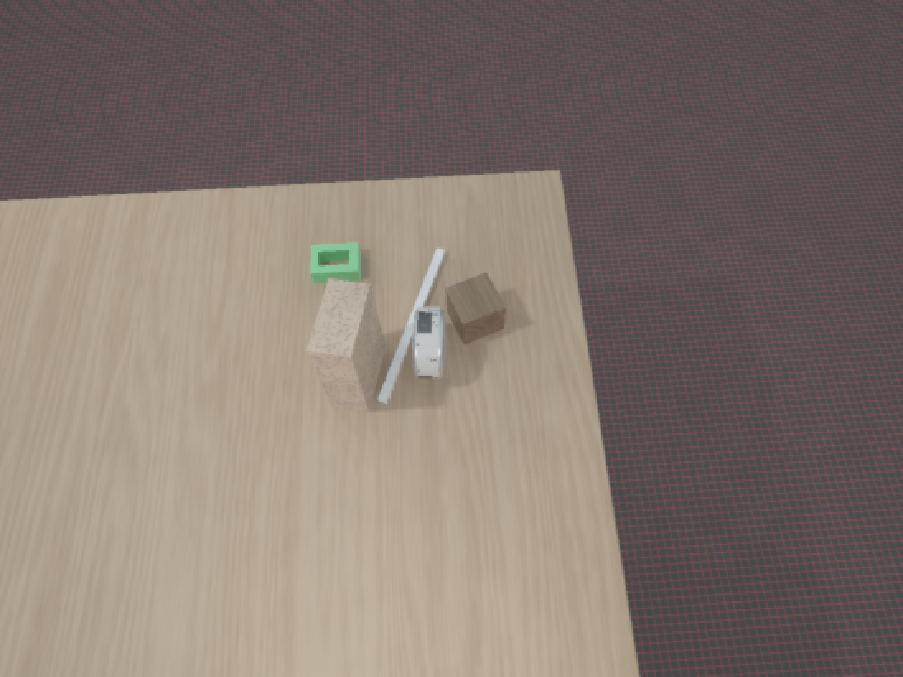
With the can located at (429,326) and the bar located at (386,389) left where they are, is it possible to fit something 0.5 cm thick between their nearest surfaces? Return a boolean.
true
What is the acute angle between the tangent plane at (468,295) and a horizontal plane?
0 deg
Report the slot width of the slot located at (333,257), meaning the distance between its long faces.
2.2 cm
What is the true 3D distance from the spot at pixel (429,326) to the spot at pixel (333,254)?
21.2 cm
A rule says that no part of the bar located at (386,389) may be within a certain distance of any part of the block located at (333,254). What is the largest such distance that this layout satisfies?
8.4 cm
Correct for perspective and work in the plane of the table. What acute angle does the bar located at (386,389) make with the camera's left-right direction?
72 deg
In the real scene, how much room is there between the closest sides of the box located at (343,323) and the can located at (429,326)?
4.1 cm
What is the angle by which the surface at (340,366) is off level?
90 deg
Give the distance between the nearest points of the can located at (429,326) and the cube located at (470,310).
1.2 cm
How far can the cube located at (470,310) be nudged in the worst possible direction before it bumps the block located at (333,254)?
12.4 cm
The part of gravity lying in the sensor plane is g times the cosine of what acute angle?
62 deg
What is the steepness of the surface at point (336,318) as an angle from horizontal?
0 deg
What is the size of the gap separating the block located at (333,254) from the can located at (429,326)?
11.2 cm
